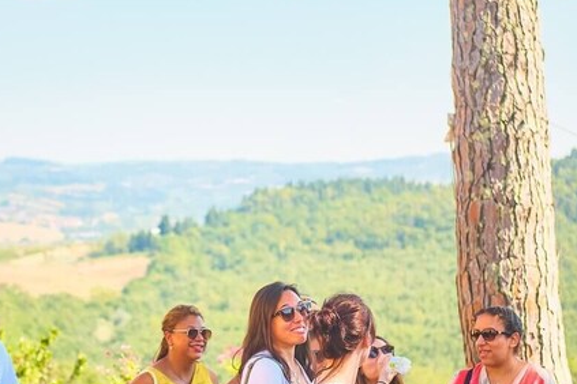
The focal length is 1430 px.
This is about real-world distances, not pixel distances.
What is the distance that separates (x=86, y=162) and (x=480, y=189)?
70976mm

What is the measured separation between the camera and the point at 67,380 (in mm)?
10936

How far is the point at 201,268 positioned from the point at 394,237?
5.41m

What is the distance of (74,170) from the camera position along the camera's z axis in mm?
69859

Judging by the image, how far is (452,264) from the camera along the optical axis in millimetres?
35745

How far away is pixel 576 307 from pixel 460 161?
53.4ft

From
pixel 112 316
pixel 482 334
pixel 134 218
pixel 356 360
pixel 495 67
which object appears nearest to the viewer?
pixel 356 360

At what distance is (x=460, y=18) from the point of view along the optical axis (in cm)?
742

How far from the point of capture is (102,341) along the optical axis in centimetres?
3156

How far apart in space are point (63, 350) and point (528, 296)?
21301mm

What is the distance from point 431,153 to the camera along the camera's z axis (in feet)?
198

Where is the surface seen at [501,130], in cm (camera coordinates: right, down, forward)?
(106, -31, 727)

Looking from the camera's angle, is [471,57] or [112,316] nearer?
[471,57]

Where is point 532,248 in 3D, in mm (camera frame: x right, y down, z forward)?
(1214, 283, 7251)

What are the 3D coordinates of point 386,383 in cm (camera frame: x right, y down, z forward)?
(36, 70, 526)

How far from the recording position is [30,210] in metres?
63.2

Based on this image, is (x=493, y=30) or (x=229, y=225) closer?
(x=493, y=30)

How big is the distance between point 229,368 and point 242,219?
34.4 meters

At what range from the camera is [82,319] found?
32.9 metres

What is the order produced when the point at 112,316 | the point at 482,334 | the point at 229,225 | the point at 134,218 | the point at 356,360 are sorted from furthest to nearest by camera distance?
the point at 134,218, the point at 229,225, the point at 112,316, the point at 482,334, the point at 356,360

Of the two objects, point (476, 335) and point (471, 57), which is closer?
point (476, 335)

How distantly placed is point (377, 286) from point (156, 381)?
31.4 meters

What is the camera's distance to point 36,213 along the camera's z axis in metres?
63.0
